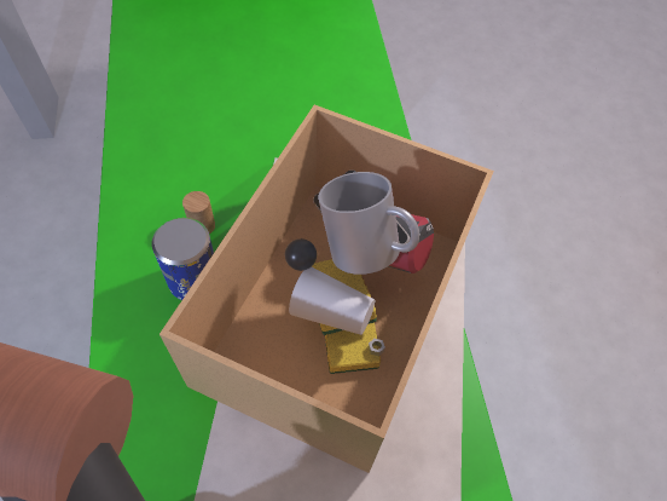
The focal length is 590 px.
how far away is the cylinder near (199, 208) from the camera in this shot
0.852 meters
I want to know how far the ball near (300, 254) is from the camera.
0.712 meters
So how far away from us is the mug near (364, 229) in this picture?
0.666 meters
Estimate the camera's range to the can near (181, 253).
0.757 meters
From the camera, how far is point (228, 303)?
0.780 meters
